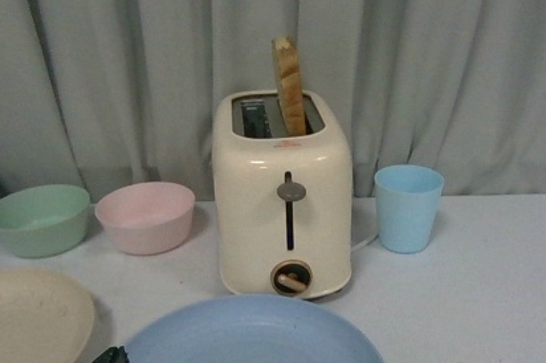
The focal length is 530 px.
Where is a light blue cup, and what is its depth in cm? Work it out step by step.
Position in the image: (407, 224)
Edges: (409, 164), (409, 252)
Size in the image = 252 - 164 = 88 px
Physical size ≈ 10.6 cm
Distance = focal length × physical size / size in the image = 530 × 10.6 / 88 = 63.8 cm
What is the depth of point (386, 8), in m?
0.59
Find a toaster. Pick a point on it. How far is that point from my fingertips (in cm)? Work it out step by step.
Where the fingertips would meet: at (319, 350), depth ≈ 10.0 cm
Toaster: at (284, 188), depth ≈ 44.8 cm
Ahead = object depth - fingertip depth = 44.8 - 10.0 = 34.8 cm
Right of the fingertips ≈ -0.2 cm
Down from the fingertips ≈ -5.9 cm
Distance = √(ahead² + right² + down²) = √(34.8² + (-0.2)² + (-5.9)²) = 35.3 cm
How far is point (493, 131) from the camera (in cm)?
67.1
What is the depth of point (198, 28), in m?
0.60
